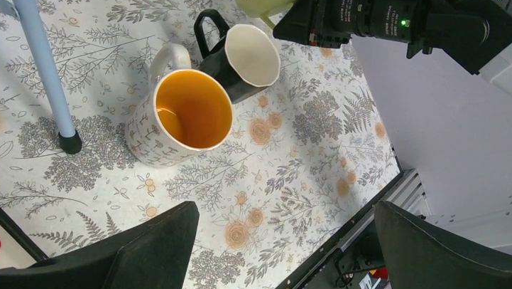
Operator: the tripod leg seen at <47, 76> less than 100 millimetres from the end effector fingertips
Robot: no
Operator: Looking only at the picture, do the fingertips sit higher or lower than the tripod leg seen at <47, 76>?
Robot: lower
